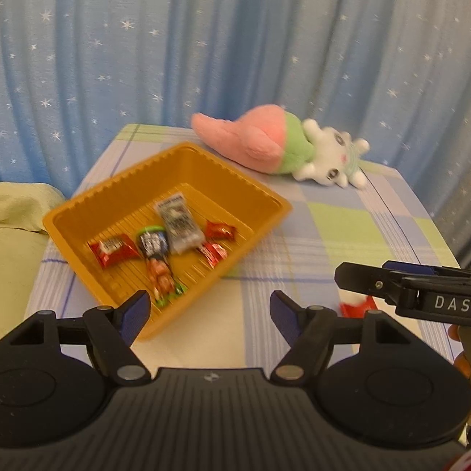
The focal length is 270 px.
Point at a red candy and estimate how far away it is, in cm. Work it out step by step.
Location: (112, 250)
Opposite edges: (110, 237), (118, 262)
Size in pixels = √((118 - 110)² + (262 - 237)²) = 26 px
Real size ≈ 3.3 cm
Depth = focal length × real size / size in pixels = 270 × 3.3 / 26 = 34.3 cm
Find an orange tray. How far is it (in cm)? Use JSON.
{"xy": [216, 192], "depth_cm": 43.2}
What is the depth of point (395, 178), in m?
0.628
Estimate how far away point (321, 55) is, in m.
0.506
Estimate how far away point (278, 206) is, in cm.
37.1
